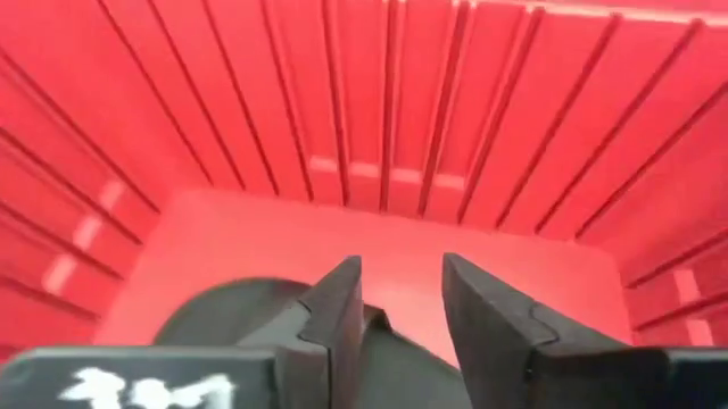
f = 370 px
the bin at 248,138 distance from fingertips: 19.4 cm.
